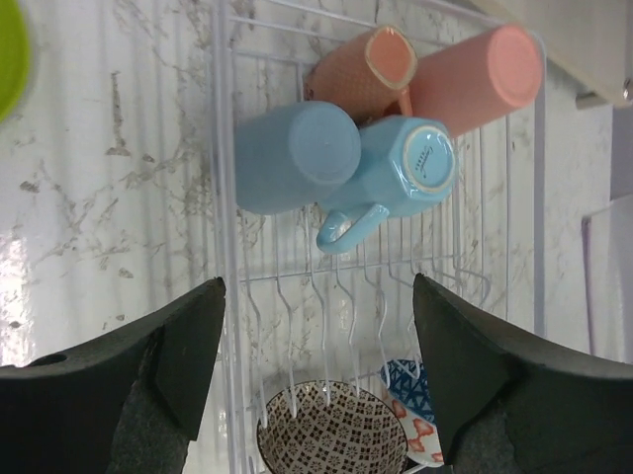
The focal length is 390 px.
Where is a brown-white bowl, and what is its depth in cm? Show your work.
Pixel: (350, 436)
Edge pixels: (257, 427), (402, 427)
Apparent span = 402 − 257 = 145 px
True span ≈ 11.6 cm
Distance = focal length × true span / apparent span = 390 × 11.6 / 145 = 31.2 cm
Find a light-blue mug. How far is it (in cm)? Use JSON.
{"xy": [406, 173], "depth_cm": 25.6}
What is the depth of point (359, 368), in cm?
40.7
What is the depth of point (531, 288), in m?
0.56
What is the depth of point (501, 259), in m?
0.52
